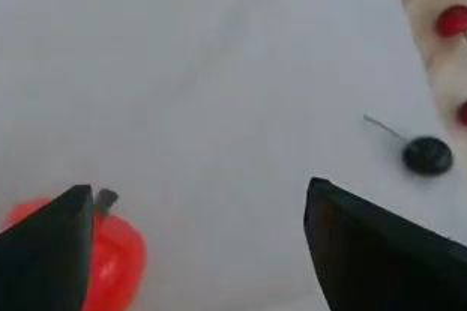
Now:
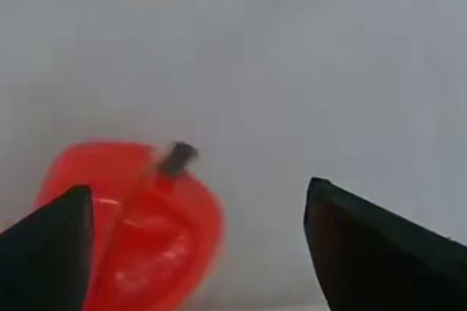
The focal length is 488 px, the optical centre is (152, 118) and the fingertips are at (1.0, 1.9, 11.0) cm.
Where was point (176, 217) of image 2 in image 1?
[108, 243]
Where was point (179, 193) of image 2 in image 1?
[107, 226]
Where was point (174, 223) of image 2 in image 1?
[108, 248]
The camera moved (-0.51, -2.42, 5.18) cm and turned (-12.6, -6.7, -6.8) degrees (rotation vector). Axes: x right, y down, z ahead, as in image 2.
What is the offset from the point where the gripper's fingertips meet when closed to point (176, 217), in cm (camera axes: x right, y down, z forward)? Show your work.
Same point in image 1: (108, 243)
Lens distortion: small
Without the rotation = (108, 243) rotated by (12.6, 6.7, 6.8) degrees = (158, 130)
Disparity in y = 130 - 217 = -87 px
Pixels from centre = 130 - 118 = 12 px
Depth = (focal length * move down - pixels from centre * move ahead) / disparity = (488 * (-2.42) - 12 * 5.18) / (-87) = (-1180.96 - 62.16) / (-87) = -1243.12 / (-87) = 14.3 cm
Right of the camera = (x - centre x) * depth / focal length = (176 - 152) * 14.3 / 488 = 0.7 cm
Down from the camera = (y - centre y) * depth / focal length = (217 - 118) * 14.3 / 488 = 2.9 cm
Offset = (right, down, depth) - fingertips = (0.7, 2.9, 14.3) - (1.0, 1.9, 11.0) = (-0.3, 1.0, 3.3) cm
Is that point where the fingertips would close? no
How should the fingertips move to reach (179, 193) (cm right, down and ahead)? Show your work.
Same point in image 1: (107, 226)
Lens distortion: small
Without the rotation = (107, 226) rotated by (12.6, 6.7, 6.8) degrees = (159, 114)
Disparity in y = 114 - 193 = -79 px
Pixels from centre = 114 - 118 = -4 px
Depth = (focal length * move down - pixels from centre * move ahead) / disparity = (488 * (-2.42) - (-4) * 5.18) / (-79) = (-1180.96 - (-20.72)) / (-79) = -1160.24 / (-79) = 14.7 cm
Right of the camera = (x - centre x) * depth / focal length = (179 - 152) * 14.7 / 488 = 0.8 cm
Down from the camera = (y - centre y) * depth / focal length = (193 - 118) * 14.7 / 488 = 2.3 cm
Offset = (right, down, depth) - fingertips = (0.8, 2.3, 14.7) - (1.0, 1.9, 11.0) = (-0.2, 0.4, 3.7) cm
Is that point where the fingertips would close? no
